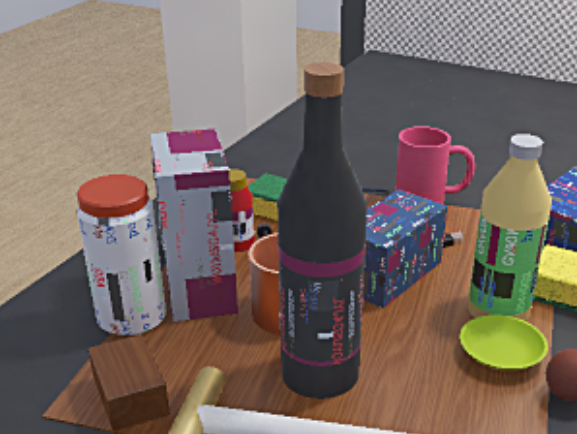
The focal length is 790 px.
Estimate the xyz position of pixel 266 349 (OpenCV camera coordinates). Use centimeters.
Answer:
(-2.2, 13.4, 79.0)

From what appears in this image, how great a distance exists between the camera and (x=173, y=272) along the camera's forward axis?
0.80m

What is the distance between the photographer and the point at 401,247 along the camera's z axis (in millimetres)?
835

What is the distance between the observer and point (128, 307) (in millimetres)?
790

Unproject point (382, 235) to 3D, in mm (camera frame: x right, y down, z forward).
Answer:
(100, 20, 835)

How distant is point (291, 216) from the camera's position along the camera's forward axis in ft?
2.11

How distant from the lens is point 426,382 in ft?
2.43

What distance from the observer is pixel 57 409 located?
2.360 feet

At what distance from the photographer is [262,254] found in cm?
83.8

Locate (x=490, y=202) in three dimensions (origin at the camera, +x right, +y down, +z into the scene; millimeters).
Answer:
(198, -14, 767)

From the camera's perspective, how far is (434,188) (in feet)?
3.31

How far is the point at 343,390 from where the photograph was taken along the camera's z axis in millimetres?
728
